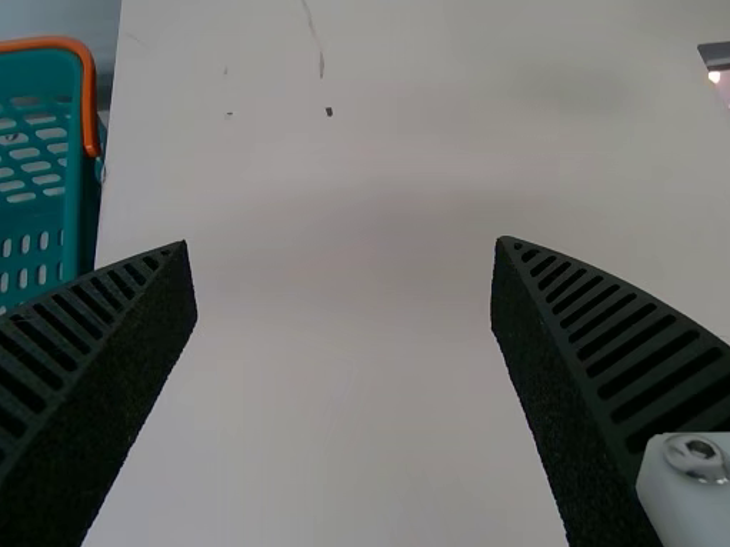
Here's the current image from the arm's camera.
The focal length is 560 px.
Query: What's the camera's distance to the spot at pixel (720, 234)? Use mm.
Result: 286 millimetres
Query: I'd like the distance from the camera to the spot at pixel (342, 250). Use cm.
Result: 28.9 centimetres
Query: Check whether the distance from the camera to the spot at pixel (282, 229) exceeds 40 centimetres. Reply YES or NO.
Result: NO
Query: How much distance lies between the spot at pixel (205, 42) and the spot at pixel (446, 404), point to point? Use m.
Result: 0.260 metres
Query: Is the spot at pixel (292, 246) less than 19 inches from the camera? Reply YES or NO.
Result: YES
